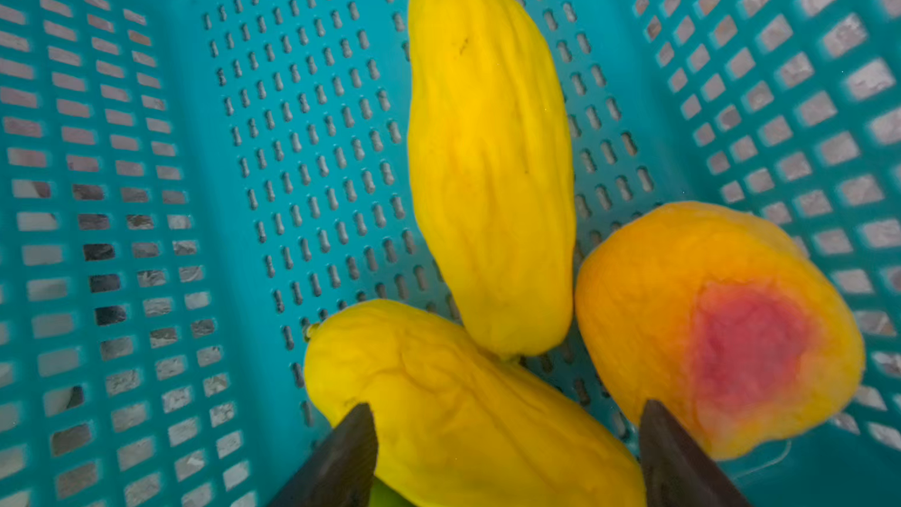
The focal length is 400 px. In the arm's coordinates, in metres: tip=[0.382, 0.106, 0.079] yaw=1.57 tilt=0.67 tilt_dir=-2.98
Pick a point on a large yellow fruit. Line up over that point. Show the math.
Large yellow fruit: pixel (486, 135)
Spot straight below the gripper: (515, 393)
Gap right in the picture ≈ -0.008 m
Gap up in the picture ≈ 0.074 m
Picture right, in the arm's axes = (cos(yaw), sin(yaw)) = (cos(1.57), sin(1.57)) = (0.001, 1.000)
Picture up, in the arm's axes = (-sin(yaw), cos(yaw)) = (-1.000, 0.001)
Move = gap right × picture right + gap up × picture up = -0.008 × (0.001, 1.000) + 0.074 × (-1.000, 0.001) = (-0.074, -0.008) m
Target = tip + move = (0.382, 0.106) + (-0.074, -0.008) = (0.308, 0.098) m
Distance to move = √((-0.074)² + (-0.008)²) = 0.074 m
Lined up already (within 0.02 m)? 0.074 ≥ 0.02, so no
